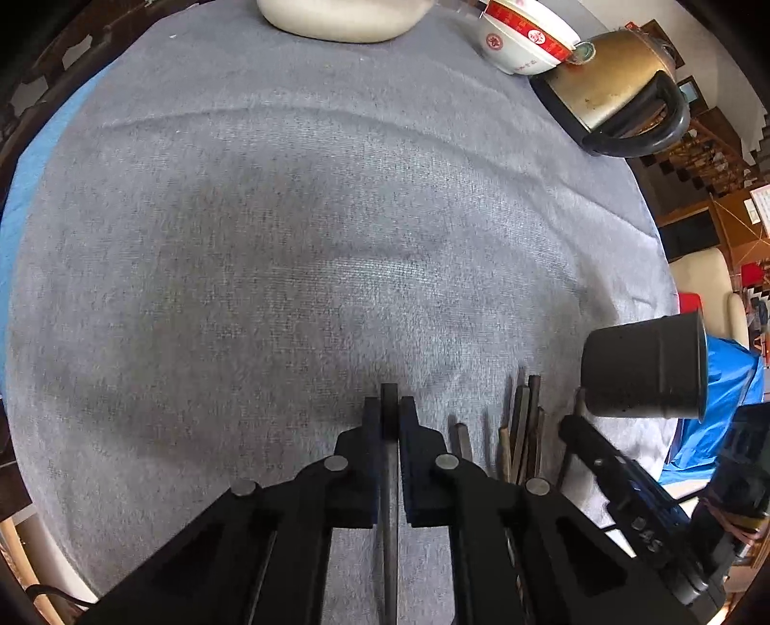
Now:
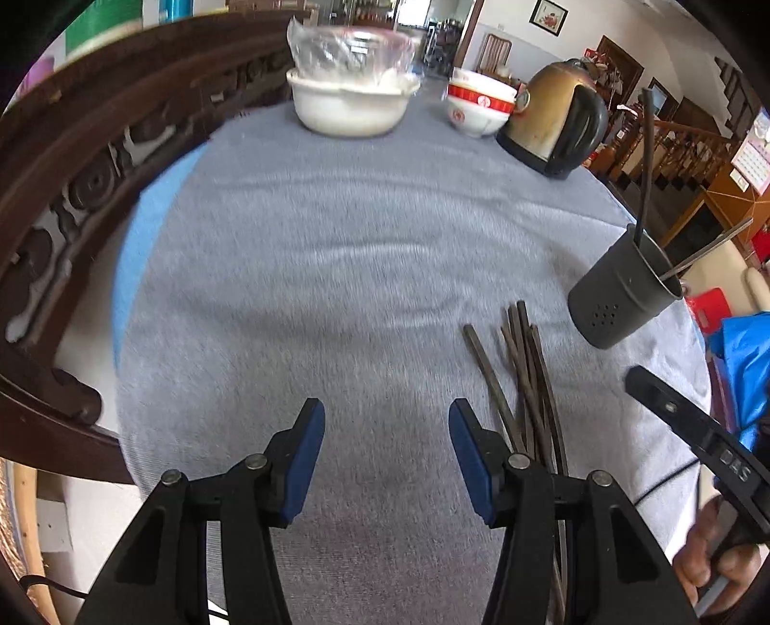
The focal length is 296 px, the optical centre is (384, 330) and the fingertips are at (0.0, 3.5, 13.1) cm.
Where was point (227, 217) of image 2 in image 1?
[102, 193]
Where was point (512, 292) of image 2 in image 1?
[526, 348]
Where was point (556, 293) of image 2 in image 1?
[574, 345]
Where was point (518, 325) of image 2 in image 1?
[524, 418]
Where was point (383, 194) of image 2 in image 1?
[362, 145]
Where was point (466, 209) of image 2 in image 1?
[490, 192]
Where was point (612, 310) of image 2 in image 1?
[634, 404]
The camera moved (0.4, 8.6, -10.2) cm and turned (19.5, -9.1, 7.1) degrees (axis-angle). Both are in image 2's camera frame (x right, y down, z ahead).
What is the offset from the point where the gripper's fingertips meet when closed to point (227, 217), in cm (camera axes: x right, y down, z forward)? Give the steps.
In image 1: (102, 193)
Lens distortion: large, but it mostly cancels out here
With the camera's turn undone = (102, 193) rotated by (-19.5, 9.1, -7.1) degrees = (189, 337)
Parallax in y = 337 - 217 = 120 px
Pixels from centre = 337 - 330 = 7 px
Depth = (focal length * move down - pixels from centre * move ahead) / parallax = (296 * 8.6 - 7 * (-10.2)) / 120 = (2545.6 - (-71.4)) / 120 = 2617 / 120 = 21.8 cm
Right of the camera: about -13.7 cm
Down from the camera: about -9.9 cm
From the fingertips = (right, down, depth) - fingertips = (-13.7, -9.9, 21.8) - (0.0, 3.5, 13.1) = (-13.7, -13.4, 8.7) cm
Would closing now pinch that exact spot? no
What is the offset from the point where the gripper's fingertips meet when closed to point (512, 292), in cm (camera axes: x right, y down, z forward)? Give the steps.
In image 1: (526, 348)
Lens distortion: small
With the camera's turn undone = (526, 348) rotated by (-19.5, 9.1, -7.1) degrees = (612, 438)
Parallax in y = 438 - 292 = 146 px
Pixels from centre = 438 - 330 = 108 px
Depth = (focal length * move down - pixels from centre * move ahead) / parallax = (296 * 8.6 - 108 * (-10.2)) / 146 = (2545.6 - (-1101.6)) / 146 = 3647.2 / 146 = 25.0 cm
Right of the camera: about 11.6 cm
Down from the camera: about -3.5 cm
From the fingertips = (right, down, depth) - fingertips = (11.6, -3.5, 25.0) - (0.0, 3.5, 13.1) = (11.6, -7.0, 11.9) cm
Would closing now pinch that exact spot? no
